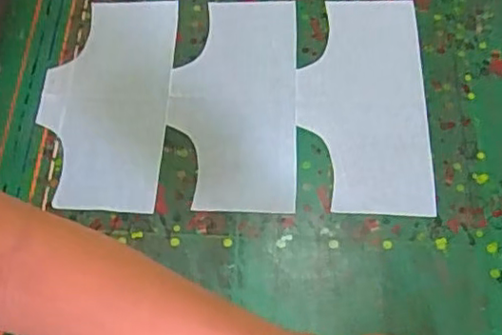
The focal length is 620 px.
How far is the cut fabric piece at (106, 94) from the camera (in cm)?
74.9
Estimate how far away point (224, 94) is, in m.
0.736
